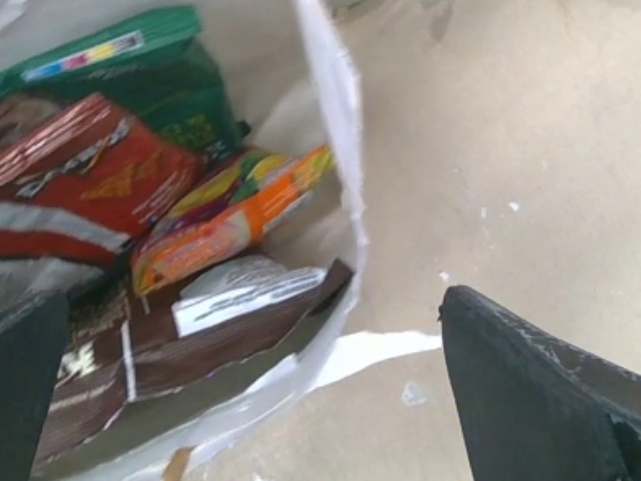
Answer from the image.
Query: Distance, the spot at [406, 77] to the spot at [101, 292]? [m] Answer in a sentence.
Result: The vector from the spot at [406, 77] to the spot at [101, 292] has a length of 0.275 m.
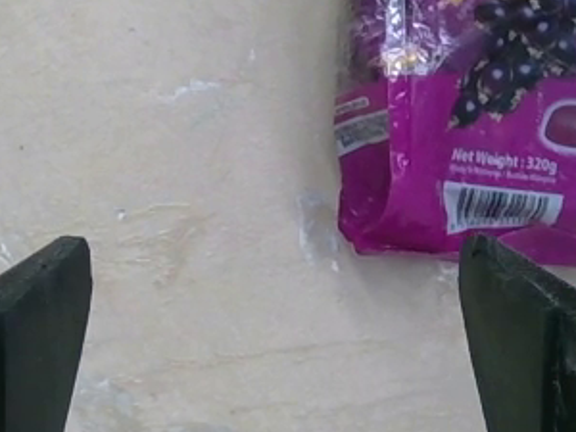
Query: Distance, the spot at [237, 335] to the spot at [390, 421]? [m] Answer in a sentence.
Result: The vector from the spot at [237, 335] to the spot at [390, 421] has a length of 0.078 m.
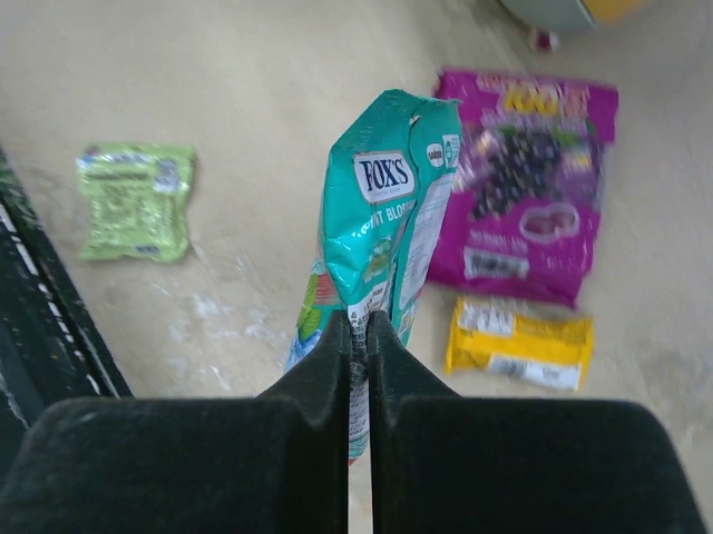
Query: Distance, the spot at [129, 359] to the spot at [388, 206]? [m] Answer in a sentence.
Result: The vector from the spot at [129, 359] to the spot at [388, 206] has a length of 0.317 m.
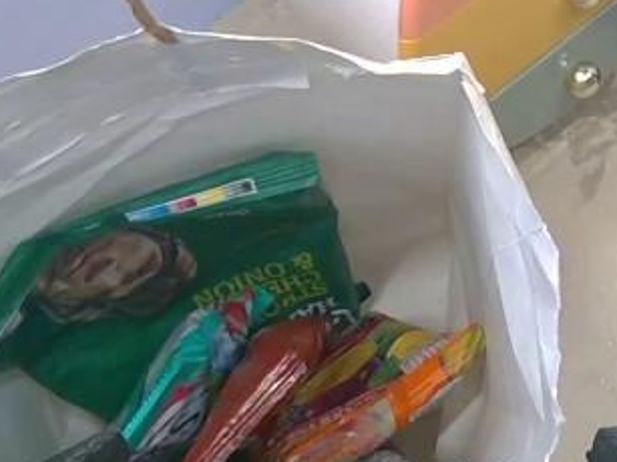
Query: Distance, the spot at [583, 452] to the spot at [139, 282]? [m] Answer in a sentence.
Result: The vector from the spot at [583, 452] to the spot at [139, 282] has a length of 0.274 m.
